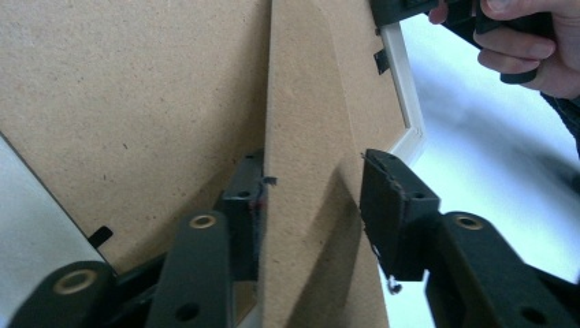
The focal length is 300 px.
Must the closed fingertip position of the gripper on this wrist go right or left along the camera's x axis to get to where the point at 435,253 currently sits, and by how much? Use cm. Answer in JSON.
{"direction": "right", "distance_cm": 2.5}

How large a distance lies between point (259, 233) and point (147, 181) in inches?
2.38

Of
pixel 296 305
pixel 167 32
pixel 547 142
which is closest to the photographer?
pixel 296 305

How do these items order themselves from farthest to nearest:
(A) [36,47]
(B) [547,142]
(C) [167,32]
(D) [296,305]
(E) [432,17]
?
1. (B) [547,142]
2. (E) [432,17]
3. (C) [167,32]
4. (A) [36,47]
5. (D) [296,305]

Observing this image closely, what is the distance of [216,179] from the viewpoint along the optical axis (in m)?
0.133

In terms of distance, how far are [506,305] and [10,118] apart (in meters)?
0.131

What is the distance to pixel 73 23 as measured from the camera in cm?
9.8

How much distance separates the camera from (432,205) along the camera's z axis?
0.235 ft

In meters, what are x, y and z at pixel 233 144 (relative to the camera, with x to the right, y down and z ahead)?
(-0.027, -0.010, 0.140)

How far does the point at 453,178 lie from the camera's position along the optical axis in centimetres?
25.6

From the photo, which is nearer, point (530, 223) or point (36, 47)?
point (36, 47)

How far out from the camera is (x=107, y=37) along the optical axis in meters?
0.105

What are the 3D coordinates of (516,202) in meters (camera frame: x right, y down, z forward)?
(0.202, 0.035, 0.264)

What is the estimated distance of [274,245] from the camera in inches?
2.96

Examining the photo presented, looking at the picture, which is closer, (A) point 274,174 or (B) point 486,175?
(A) point 274,174

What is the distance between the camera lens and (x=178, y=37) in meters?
0.122

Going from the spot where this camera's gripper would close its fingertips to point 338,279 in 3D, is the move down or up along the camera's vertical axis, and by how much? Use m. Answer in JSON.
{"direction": "down", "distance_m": 0.024}

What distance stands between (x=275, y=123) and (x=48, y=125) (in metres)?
0.073

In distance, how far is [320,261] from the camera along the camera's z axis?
0.263ft

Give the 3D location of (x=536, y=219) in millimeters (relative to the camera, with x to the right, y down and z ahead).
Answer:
(218, 49, 260)

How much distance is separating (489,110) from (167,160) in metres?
0.359

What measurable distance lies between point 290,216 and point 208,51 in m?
0.089

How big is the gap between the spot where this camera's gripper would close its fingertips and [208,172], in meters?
0.049

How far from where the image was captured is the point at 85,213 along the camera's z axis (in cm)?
10.1

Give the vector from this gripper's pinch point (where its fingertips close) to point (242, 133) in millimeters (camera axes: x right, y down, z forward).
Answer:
(-32, -22, 30)

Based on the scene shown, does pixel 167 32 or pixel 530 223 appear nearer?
pixel 167 32

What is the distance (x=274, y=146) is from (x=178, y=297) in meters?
0.052
